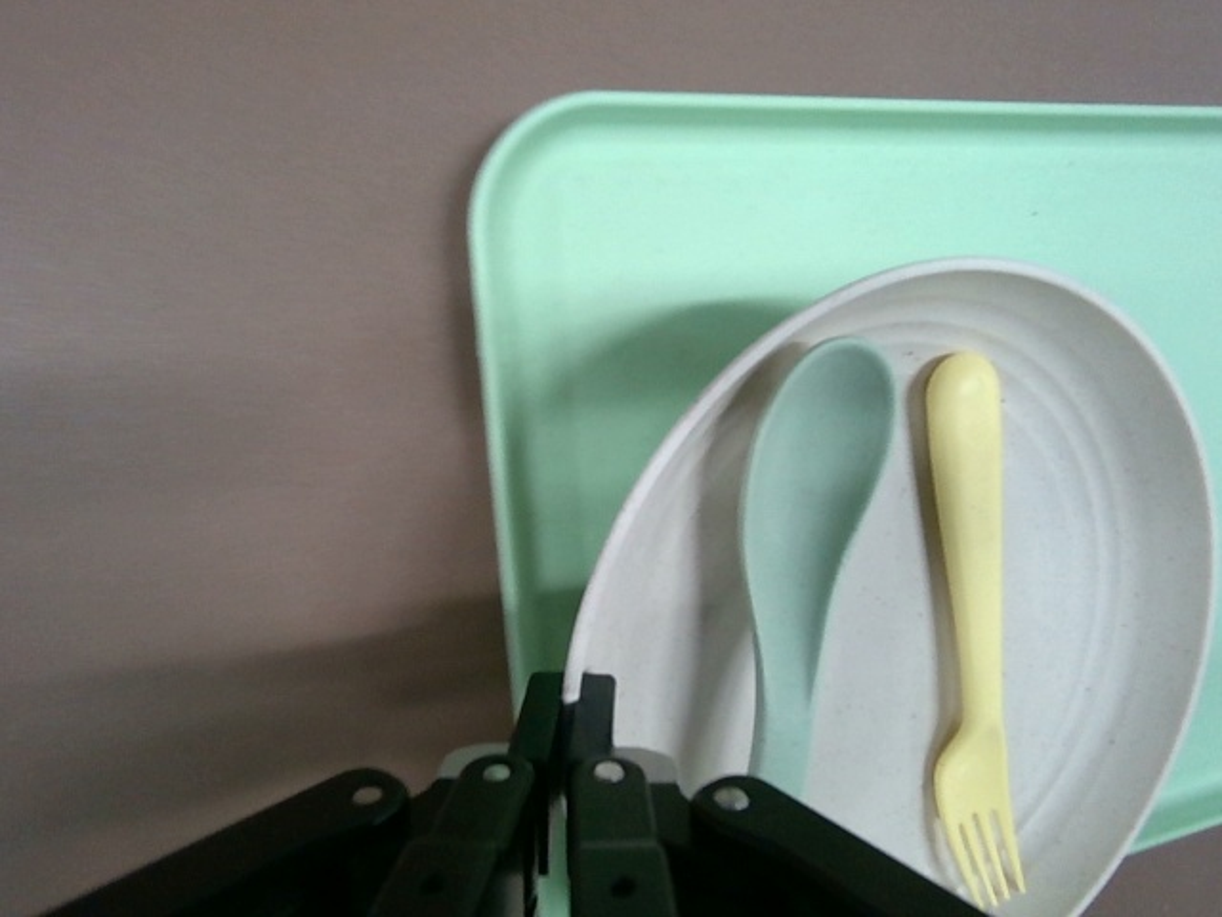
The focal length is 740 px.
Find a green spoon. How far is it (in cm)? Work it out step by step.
Pixel: (821, 444)
Edge pixels: (756, 703), (848, 338)
Span in the image = √((848 - 756)² + (703 - 338)²) = 376 px
Real span ≈ 9.4 cm
Depth = focal length × real span / span in the image = 740 × 9.4 / 376 = 18.5 cm
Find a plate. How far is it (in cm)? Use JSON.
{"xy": [1110, 524], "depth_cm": 21.1}
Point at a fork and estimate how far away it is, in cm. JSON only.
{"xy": [965, 390], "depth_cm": 19.1}
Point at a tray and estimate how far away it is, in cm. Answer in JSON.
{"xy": [652, 230], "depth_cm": 19.4}
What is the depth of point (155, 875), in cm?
9.5
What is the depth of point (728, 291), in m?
0.204
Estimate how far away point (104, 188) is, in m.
0.160
